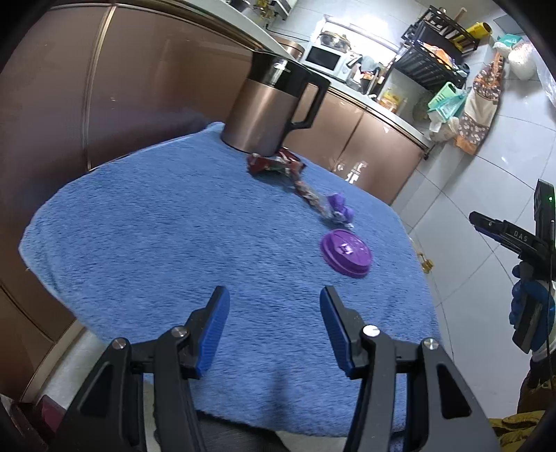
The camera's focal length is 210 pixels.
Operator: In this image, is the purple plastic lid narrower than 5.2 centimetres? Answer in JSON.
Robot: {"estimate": false}
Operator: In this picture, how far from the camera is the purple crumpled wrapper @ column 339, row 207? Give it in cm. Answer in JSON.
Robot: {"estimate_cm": 33.3}
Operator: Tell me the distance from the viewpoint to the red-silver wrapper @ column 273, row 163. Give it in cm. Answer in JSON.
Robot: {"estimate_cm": 37.2}
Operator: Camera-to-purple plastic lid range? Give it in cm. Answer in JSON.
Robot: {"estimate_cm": 27.7}
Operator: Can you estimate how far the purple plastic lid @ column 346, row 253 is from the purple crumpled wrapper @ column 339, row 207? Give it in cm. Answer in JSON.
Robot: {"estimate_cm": 8.9}
